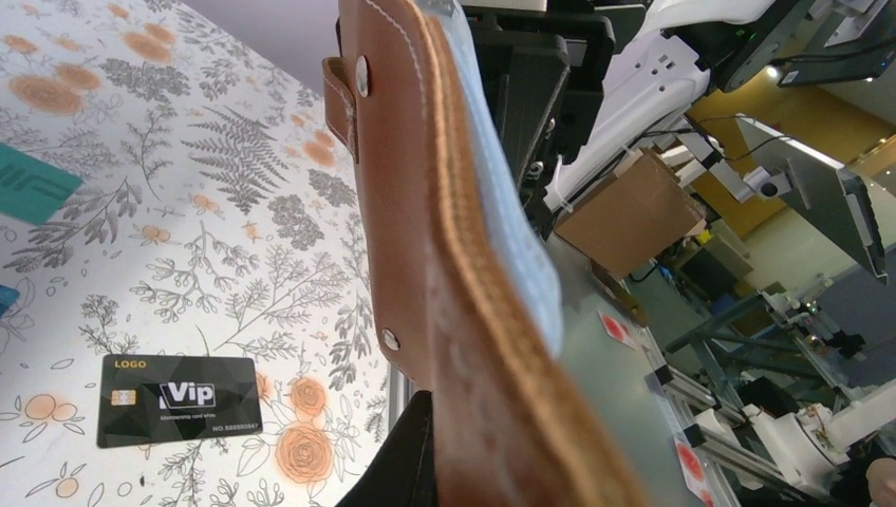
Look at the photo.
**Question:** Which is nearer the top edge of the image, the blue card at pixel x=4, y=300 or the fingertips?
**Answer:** the blue card at pixel x=4, y=300

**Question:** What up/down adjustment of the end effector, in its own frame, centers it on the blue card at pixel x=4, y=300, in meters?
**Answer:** 0.053 m down

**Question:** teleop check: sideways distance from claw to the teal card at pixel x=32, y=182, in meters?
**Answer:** 0.274 m left

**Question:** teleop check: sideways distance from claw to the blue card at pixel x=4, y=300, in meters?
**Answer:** 0.240 m left

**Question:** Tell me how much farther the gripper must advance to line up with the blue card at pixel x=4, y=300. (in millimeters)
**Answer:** 132 mm

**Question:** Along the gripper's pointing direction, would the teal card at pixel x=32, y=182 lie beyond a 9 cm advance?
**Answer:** yes

